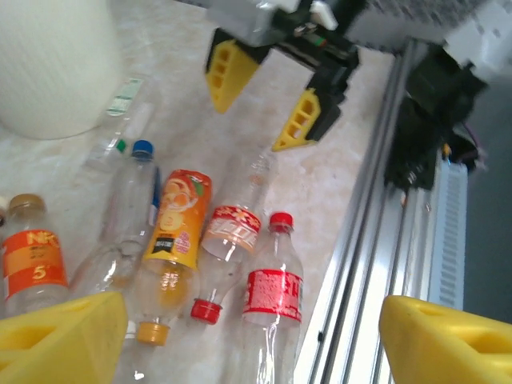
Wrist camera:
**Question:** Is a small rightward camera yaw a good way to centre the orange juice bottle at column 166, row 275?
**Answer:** No

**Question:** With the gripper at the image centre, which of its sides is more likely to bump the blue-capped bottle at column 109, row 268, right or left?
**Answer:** Left

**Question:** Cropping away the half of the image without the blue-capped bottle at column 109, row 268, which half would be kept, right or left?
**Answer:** Left

